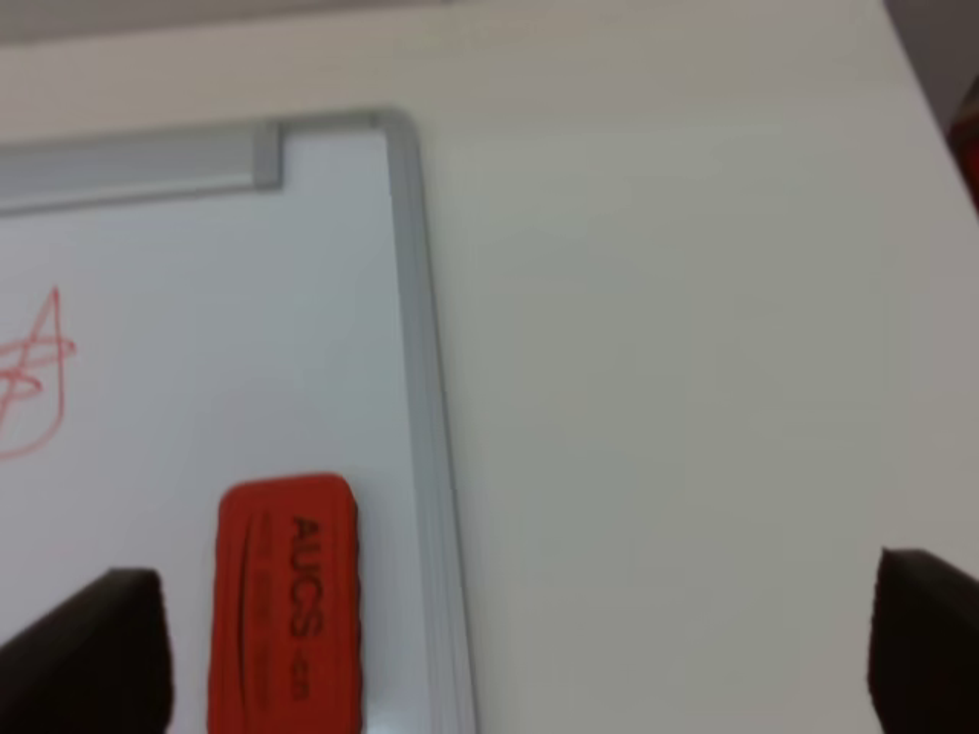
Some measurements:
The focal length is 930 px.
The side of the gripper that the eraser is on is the left.
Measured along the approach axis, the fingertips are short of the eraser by 20.2 cm.
